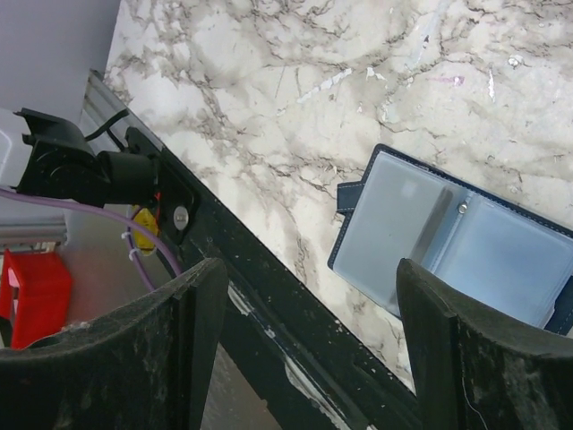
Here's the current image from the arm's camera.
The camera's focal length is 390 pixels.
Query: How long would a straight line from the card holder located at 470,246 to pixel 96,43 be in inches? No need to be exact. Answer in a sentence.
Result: Going straight from the card holder located at 470,246 to pixel 96,43 covers 26 inches.
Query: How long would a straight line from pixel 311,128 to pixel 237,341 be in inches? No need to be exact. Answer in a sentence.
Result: Going straight from pixel 311,128 to pixel 237,341 covers 9 inches.
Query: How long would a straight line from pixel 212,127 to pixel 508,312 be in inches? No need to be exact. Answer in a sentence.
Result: Going straight from pixel 212,127 to pixel 508,312 covers 13 inches.
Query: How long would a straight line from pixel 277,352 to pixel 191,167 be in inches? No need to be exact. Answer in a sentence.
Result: Going straight from pixel 277,352 to pixel 191,167 covers 9 inches.
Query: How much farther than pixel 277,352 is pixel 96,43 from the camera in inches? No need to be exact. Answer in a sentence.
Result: The difference in camera distance, pixel 96,43 minus pixel 277,352, is 12 inches.
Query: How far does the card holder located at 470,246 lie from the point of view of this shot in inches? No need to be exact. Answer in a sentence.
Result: The range from the camera to the card holder located at 470,246 is 9 inches.
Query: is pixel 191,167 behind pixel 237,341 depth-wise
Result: yes
